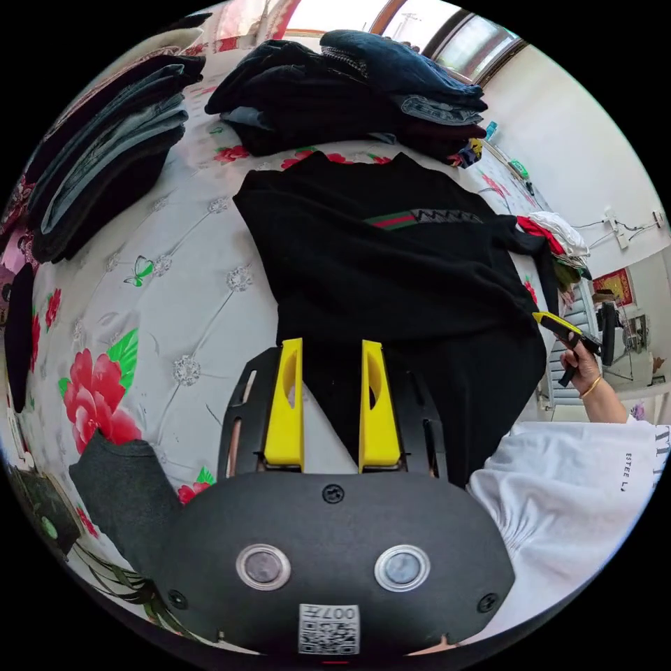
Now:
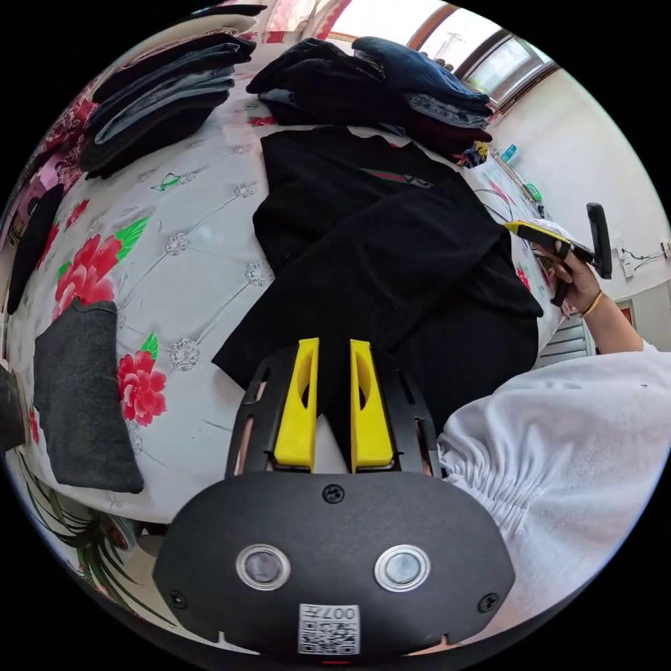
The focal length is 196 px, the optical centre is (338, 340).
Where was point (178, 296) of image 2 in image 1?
[215, 431]
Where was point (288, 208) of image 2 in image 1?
[304, 314]
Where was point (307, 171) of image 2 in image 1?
[311, 244]
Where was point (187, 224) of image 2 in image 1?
[188, 340]
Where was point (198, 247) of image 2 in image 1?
[213, 373]
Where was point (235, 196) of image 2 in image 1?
[231, 290]
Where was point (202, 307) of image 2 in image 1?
hidden
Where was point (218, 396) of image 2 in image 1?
hidden
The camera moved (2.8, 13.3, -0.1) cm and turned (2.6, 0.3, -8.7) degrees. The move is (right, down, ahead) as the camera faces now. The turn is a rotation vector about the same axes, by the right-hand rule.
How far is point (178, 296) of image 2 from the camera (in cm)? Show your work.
Same point in image 1: (215, 431)
Lens distortion: too large to triangulate
Depth by eye ≈ 17.0 cm
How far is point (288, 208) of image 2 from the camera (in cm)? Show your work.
Same point in image 1: (304, 314)
Lens distortion: too large to triangulate
Depth by eye ≈ 19.9 cm
